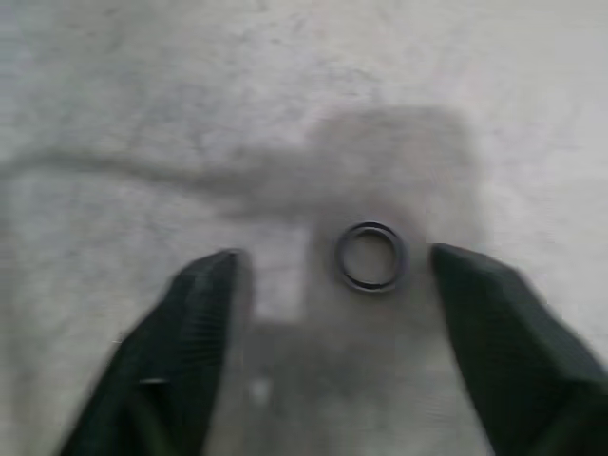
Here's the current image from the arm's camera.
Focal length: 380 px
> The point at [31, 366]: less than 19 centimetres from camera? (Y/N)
Y
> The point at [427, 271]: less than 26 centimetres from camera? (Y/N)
Y
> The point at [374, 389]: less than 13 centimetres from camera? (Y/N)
Y
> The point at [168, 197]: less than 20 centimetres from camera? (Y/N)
Y
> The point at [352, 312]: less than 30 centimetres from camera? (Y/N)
Y
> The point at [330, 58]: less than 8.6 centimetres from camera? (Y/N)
N
